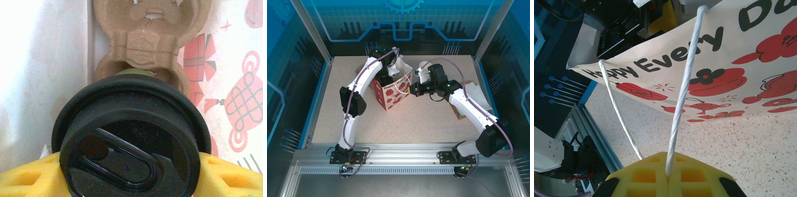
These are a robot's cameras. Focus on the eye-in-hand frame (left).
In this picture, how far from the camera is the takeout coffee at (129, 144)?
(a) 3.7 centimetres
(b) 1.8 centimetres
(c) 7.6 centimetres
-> (c)
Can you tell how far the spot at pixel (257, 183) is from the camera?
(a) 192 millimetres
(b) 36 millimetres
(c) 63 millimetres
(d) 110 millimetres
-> (c)
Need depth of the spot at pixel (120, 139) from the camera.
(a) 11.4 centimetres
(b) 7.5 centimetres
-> (b)
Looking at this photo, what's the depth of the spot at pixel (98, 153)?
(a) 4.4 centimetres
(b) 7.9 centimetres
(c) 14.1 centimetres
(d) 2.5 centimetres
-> (b)
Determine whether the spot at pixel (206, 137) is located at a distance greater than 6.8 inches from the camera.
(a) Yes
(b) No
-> (b)
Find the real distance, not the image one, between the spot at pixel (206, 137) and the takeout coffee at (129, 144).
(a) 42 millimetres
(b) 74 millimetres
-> (a)
